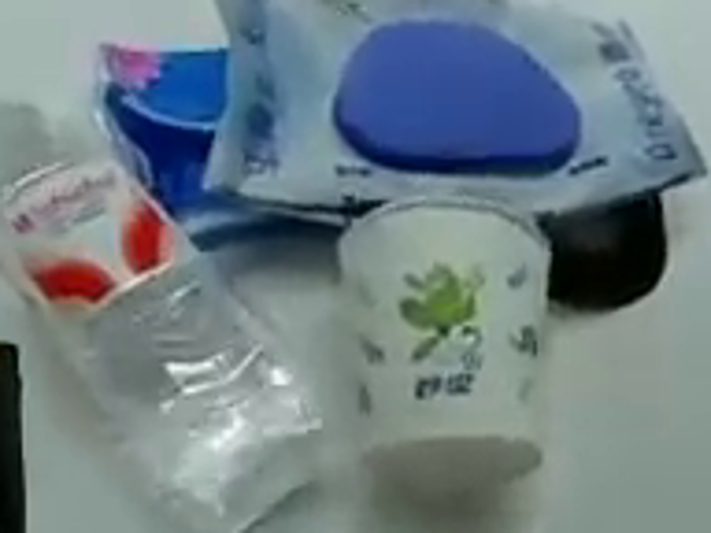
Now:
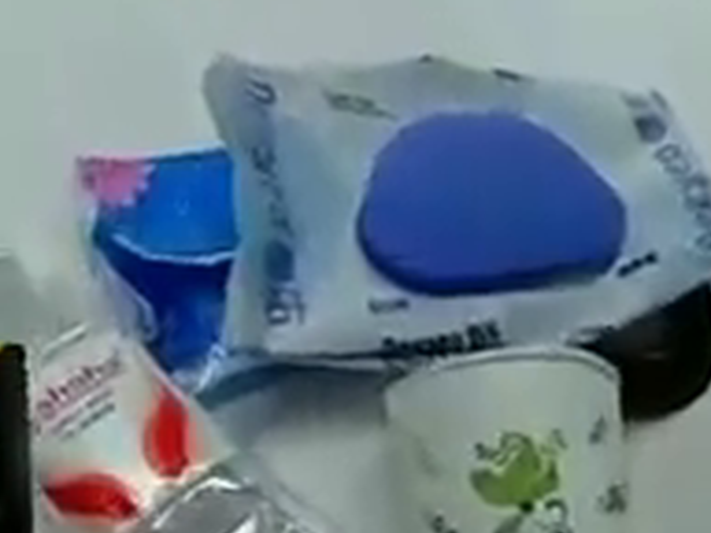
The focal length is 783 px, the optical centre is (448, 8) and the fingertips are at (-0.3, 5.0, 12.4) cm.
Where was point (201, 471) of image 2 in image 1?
[171, 272]
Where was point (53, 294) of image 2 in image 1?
[66, 136]
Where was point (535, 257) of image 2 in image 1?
[491, 146]
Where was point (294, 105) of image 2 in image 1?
[286, 0]
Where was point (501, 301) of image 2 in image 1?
[458, 181]
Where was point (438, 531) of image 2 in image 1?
[368, 353]
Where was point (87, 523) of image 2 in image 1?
[65, 304]
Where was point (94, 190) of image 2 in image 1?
[111, 68]
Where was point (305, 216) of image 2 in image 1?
[287, 88]
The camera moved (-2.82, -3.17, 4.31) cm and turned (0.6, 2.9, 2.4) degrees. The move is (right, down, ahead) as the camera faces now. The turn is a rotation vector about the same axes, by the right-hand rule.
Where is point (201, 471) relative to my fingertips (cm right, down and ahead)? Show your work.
Same point in image 1: (171, 272)
Lens distortion: too large to triangulate
Depth ≈ 15.9 cm
Right of the camera ≈ -6.0 cm
Down from the camera ≈ 11.3 cm
From the fingertips = (right, down, depth) − fingertips = (-6.0, 11.3, 15.9) − (-0.3, 5.0, 12.4) = (-5.7, 6.3, 3.5) cm
Between the fingers? no
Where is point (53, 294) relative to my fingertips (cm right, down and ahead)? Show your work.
Same point in image 1: (66, 136)
Lens distortion: too large to triangulate
Depth ≈ 20.1 cm
Right of the camera ≈ -11.8 cm
Down from the camera ≈ 8.5 cm
From the fingertips = (right, down, depth) − fingertips = (-11.8, 8.5, 20.1) − (-0.3, 5.0, 12.4) = (-11.5, 3.5, 7.7) cm
Between the fingers? no
